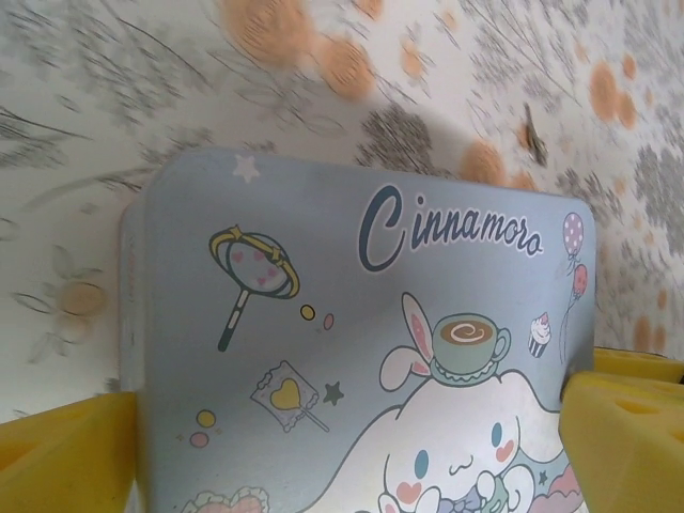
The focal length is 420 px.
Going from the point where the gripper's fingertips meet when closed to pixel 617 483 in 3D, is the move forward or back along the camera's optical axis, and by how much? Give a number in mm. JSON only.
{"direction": "back", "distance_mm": 18}

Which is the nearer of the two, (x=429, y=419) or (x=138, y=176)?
(x=429, y=419)

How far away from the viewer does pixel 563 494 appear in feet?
0.517

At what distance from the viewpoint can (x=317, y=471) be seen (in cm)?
10.0

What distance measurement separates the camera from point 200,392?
0.278 ft

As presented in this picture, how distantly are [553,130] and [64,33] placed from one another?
0.285 m

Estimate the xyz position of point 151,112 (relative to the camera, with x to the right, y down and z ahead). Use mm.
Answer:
(-69, -51, 146)

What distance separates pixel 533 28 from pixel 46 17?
0.908 feet

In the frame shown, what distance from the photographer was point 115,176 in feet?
0.461

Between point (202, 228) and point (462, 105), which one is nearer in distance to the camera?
point (202, 228)

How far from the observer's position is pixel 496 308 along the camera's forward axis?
0.136 metres

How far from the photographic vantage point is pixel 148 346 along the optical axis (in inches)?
3.17

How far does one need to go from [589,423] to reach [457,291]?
0.051m

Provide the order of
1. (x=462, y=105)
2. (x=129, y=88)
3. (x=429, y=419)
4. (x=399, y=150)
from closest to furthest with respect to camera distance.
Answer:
1. (x=429, y=419)
2. (x=129, y=88)
3. (x=399, y=150)
4. (x=462, y=105)

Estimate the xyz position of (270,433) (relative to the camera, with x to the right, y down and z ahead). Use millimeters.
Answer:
(-17, 39, 93)

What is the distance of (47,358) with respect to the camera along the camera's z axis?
130mm

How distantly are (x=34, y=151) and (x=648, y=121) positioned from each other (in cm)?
46.3

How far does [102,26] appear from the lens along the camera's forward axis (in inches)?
5.42

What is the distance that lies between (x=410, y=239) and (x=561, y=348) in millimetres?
87

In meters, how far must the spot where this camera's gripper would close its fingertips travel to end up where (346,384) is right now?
0.011

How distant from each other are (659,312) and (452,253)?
1.289ft

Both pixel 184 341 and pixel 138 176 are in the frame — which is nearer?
pixel 184 341

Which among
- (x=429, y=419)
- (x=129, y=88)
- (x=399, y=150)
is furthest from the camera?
(x=399, y=150)

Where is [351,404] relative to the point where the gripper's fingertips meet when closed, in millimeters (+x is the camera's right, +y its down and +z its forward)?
(0, 3, 11)

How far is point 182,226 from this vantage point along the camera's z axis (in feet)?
0.274

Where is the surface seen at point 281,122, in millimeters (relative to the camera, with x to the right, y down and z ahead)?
(-27, -57, 175)

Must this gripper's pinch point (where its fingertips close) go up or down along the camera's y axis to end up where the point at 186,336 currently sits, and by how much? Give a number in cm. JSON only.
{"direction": "up", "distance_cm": 1.8}
